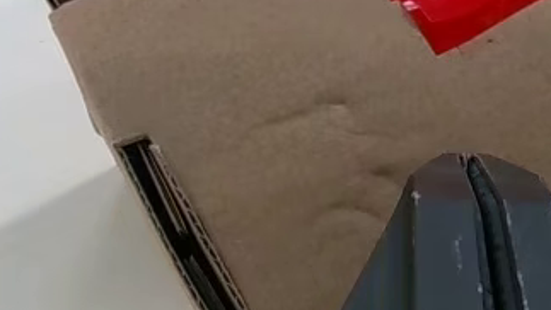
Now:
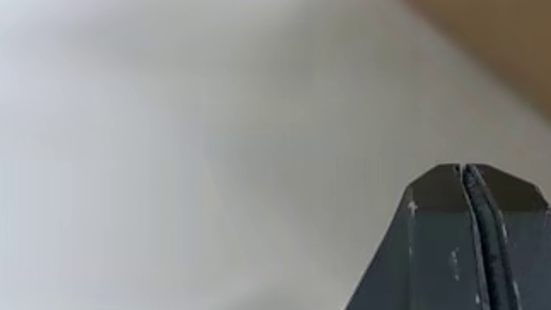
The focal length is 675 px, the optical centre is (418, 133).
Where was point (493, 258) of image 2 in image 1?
on the gripper
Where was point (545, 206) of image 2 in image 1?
on the gripper
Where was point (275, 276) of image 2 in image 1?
out of view
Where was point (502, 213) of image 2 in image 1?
on the gripper
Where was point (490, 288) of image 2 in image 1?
on the gripper
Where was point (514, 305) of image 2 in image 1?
on the gripper
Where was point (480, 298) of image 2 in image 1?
on the gripper
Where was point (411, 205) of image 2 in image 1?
on the gripper
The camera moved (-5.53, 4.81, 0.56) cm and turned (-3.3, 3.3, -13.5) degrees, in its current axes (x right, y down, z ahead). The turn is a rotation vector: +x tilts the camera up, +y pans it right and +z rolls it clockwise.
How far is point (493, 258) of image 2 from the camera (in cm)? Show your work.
Match in image 1: it moves with the camera, so can't triangulate
Estimated depth ≈ 6.8 cm
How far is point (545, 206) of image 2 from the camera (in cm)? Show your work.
Match in image 1: it moves with the camera, so can't triangulate
Estimated depth ≈ 7.4 cm
